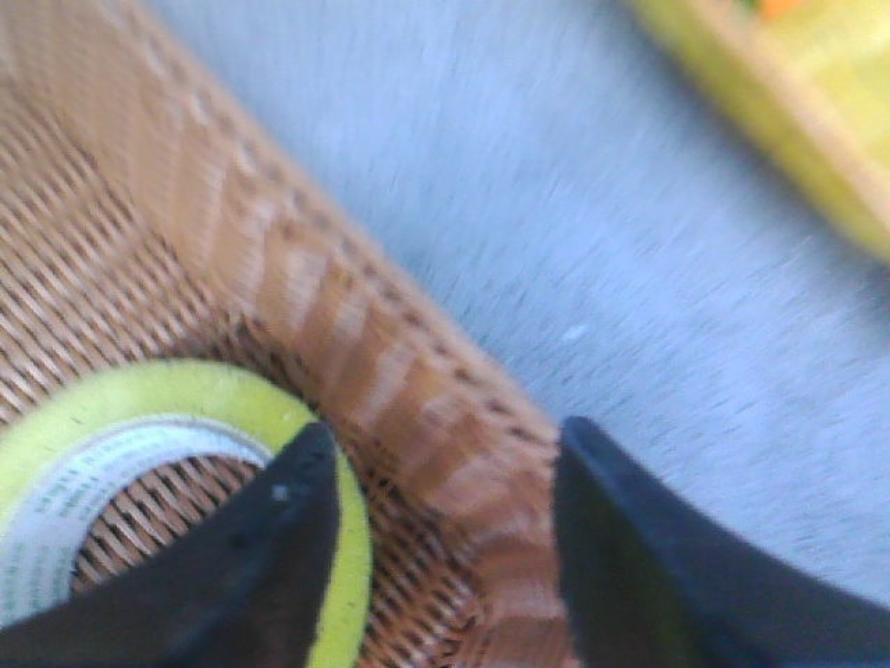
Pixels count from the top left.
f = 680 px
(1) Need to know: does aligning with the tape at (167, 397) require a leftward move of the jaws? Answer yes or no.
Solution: Yes
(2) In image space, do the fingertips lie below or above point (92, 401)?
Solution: Below
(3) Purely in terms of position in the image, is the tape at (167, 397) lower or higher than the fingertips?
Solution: Higher
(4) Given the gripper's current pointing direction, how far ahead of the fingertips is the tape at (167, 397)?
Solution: 6.8 cm
